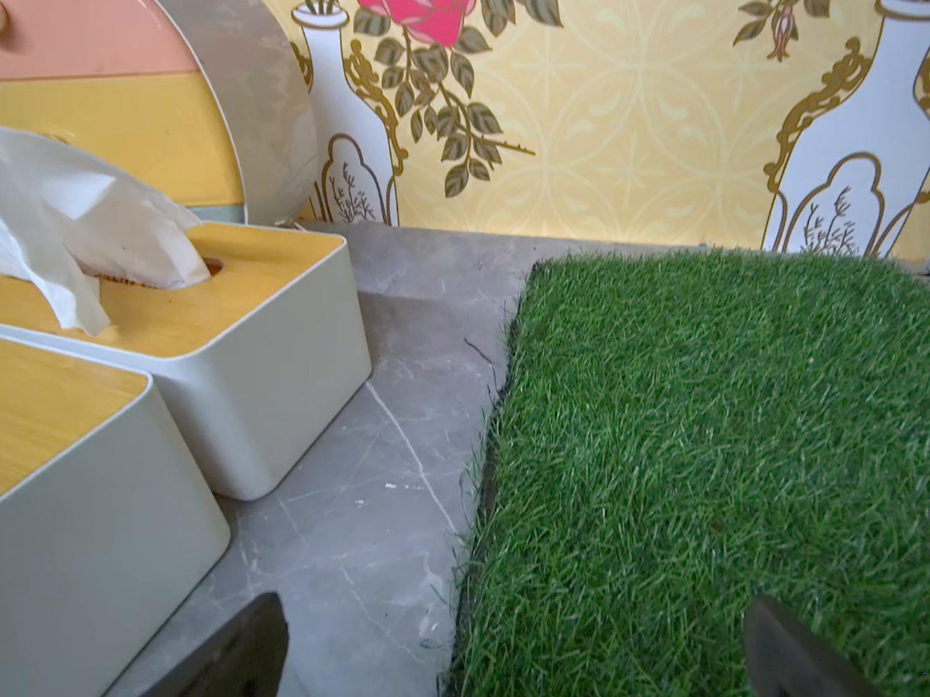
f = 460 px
Input: where's the white tissue paper at [81, 216] from the tool tip, lateral vertical and depth
(Unit: inches)
Output: 7.3 inches to the left / 1.8 inches up / 5.5 inches forward
Input: Does the TCP fall short of the wooden lid at [7, 403] after 2 inches along its heading? Return a boolean.
Output: True
Input: Checking alignment with the wooden lid at [7, 403]: does the arm go left or right?
Output: Left
